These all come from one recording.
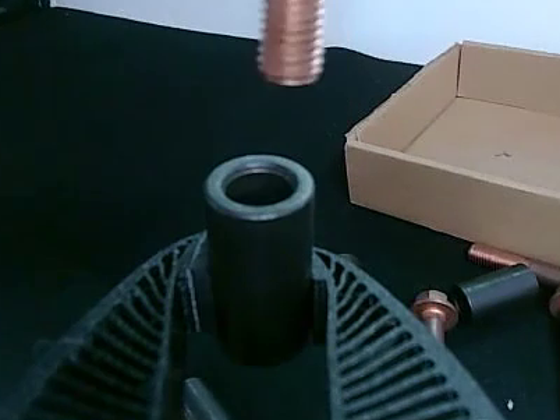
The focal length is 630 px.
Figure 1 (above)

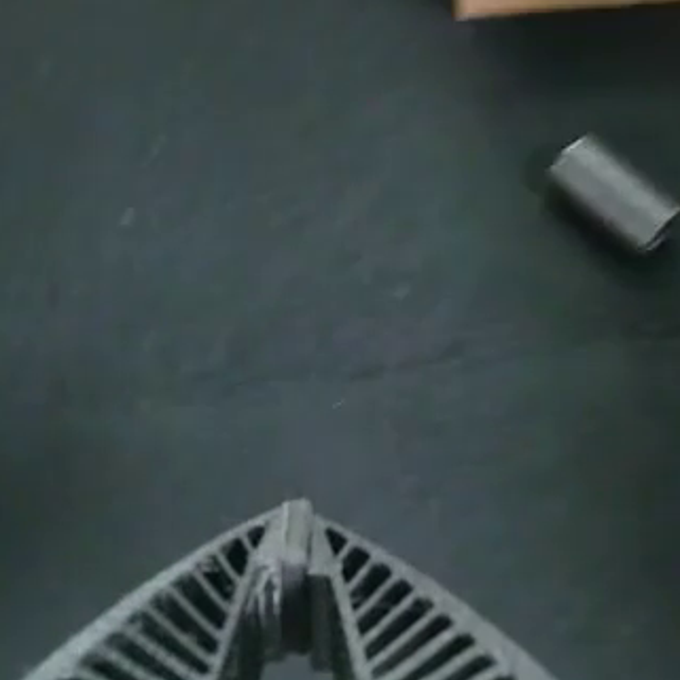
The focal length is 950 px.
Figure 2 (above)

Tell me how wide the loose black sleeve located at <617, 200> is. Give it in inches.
Looks like 0.7 inches.
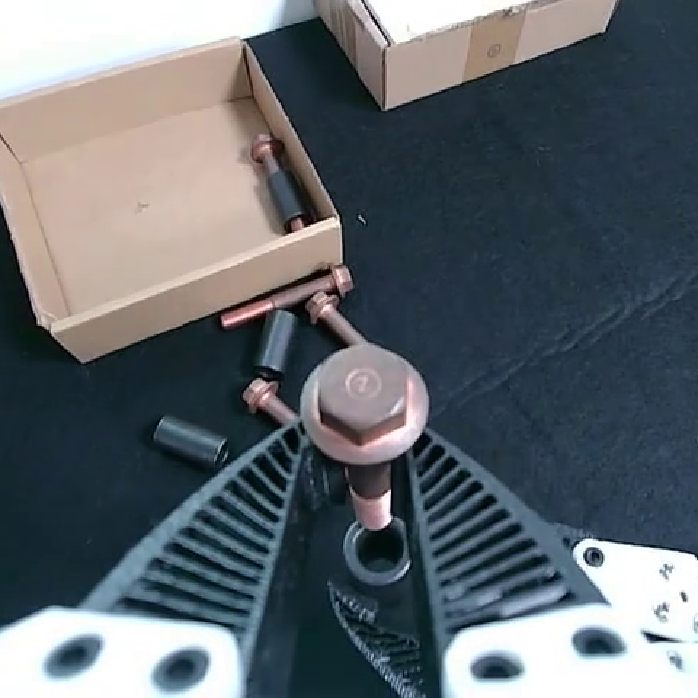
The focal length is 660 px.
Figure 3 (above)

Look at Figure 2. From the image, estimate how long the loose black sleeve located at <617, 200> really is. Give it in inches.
I'd guess 1.4 inches.
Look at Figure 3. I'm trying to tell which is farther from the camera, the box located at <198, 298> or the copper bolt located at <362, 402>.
The box is further away.
